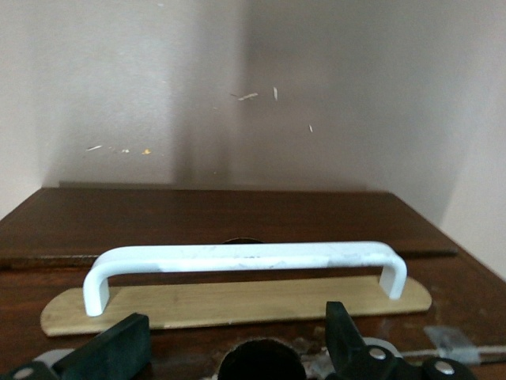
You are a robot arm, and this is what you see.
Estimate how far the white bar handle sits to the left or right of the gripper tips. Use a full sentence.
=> Measured left/right from the fingertips, the white bar handle sits 39 mm to the left.
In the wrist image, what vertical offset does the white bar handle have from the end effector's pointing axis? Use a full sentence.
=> To line the gripper up with the white bar handle in its own frame, it must move 34 mm up.
